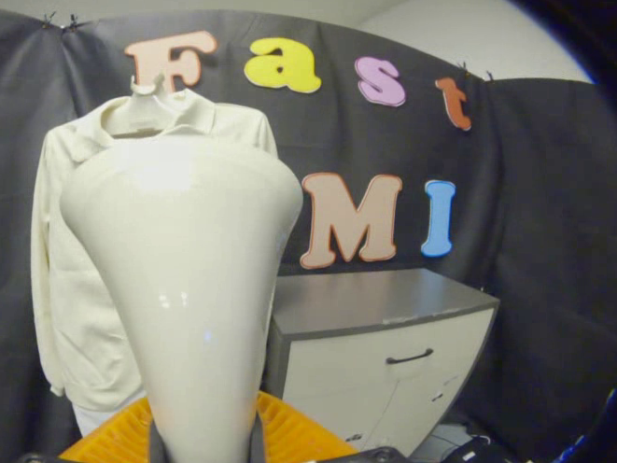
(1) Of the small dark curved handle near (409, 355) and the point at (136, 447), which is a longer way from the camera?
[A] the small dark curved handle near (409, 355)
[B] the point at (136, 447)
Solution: A
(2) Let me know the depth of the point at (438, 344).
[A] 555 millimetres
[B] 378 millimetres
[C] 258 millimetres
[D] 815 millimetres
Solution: A
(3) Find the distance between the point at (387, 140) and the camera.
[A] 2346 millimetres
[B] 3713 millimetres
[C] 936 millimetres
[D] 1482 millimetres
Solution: C
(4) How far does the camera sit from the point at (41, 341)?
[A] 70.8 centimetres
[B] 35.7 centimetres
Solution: B
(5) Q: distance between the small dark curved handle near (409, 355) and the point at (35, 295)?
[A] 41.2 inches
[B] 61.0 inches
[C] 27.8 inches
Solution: C
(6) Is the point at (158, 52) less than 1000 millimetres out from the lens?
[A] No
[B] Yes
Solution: B
